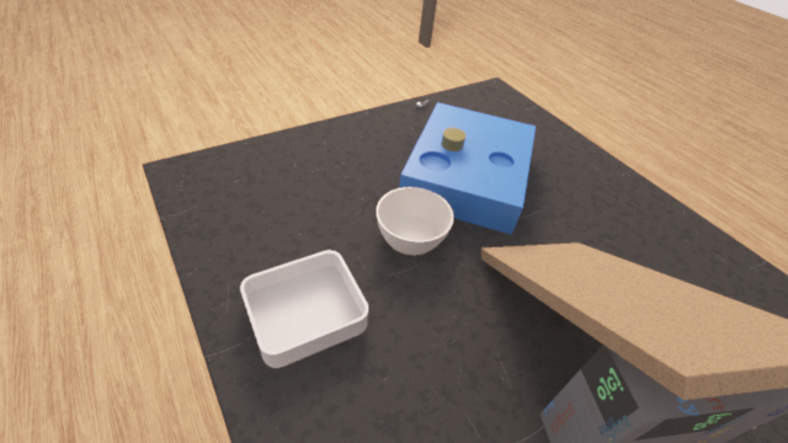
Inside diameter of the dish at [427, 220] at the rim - 7.7 cm
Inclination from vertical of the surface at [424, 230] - 90°
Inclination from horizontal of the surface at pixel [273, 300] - 0°
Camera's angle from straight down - 44°
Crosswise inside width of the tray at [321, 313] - 7.8 cm
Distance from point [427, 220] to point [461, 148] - 10.1 cm
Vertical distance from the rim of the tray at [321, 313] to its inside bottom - 2.1 cm
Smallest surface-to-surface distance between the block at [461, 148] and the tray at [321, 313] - 11.8 cm
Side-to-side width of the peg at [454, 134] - 2.8 cm
